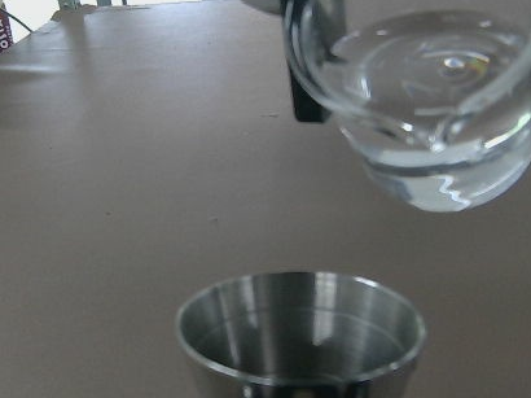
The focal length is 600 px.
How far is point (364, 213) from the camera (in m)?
0.478
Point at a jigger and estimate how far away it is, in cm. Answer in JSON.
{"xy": [302, 357], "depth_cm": 13.6}
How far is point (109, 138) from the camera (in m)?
0.648
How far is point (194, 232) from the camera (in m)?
0.474
